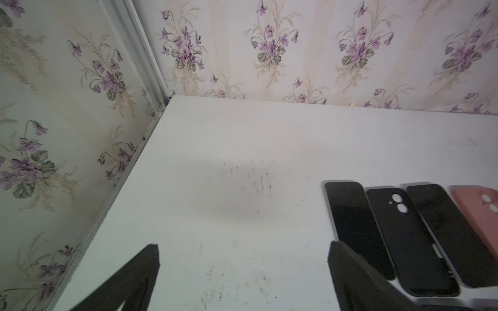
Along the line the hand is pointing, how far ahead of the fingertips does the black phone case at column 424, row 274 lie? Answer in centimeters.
8.8
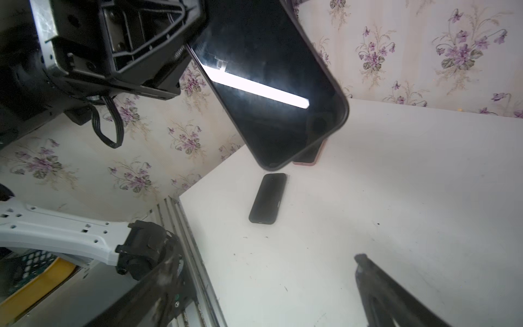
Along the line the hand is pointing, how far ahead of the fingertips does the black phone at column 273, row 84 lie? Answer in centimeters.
7.8
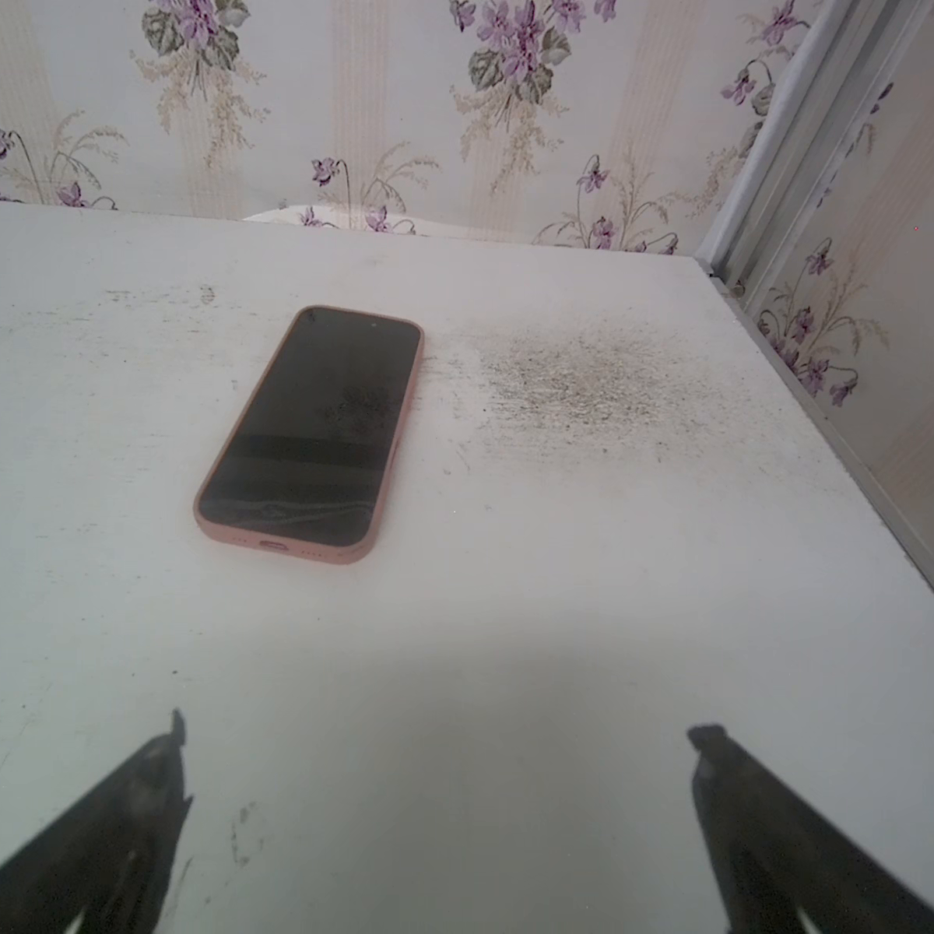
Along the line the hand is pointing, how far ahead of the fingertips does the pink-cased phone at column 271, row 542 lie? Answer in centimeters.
11.4
